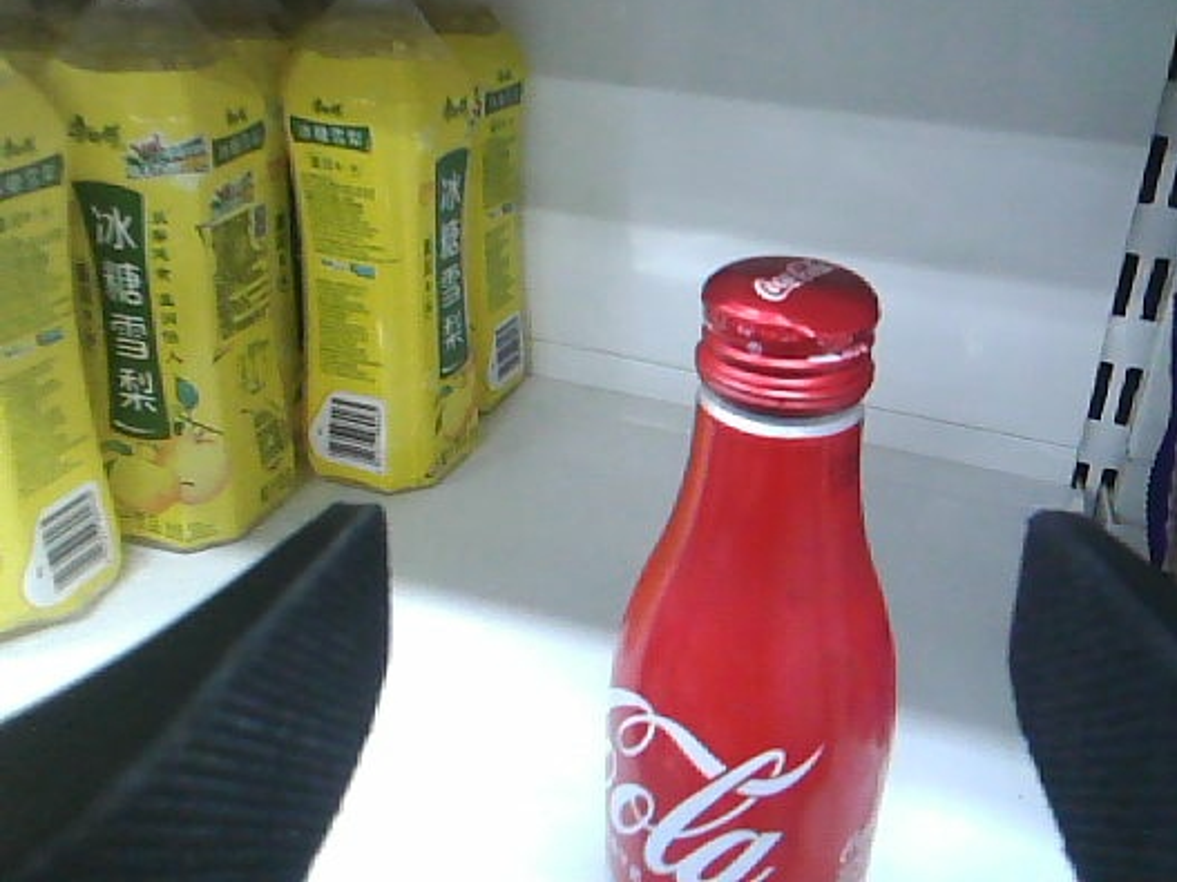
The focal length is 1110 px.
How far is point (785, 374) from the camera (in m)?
0.162
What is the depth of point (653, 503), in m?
0.455
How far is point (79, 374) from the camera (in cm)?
35.5
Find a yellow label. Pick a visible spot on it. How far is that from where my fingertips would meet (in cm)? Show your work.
Where the fingertips would meet: at (713, 590), depth ≈ 12.0 cm
Yellow label: at (190, 400), depth ≈ 38.1 cm
Ahead = object depth − fingertip depth = 38.1 − 12.0 = 26.1 cm
Right of the fingertips ≈ -17.8 cm
Down from the fingertips ≈ -0.1 cm
Total distance = √(ahead² + right² + down²) = √(26.1² + (-17.8)² + (-0.1)²) = 31.6 cm
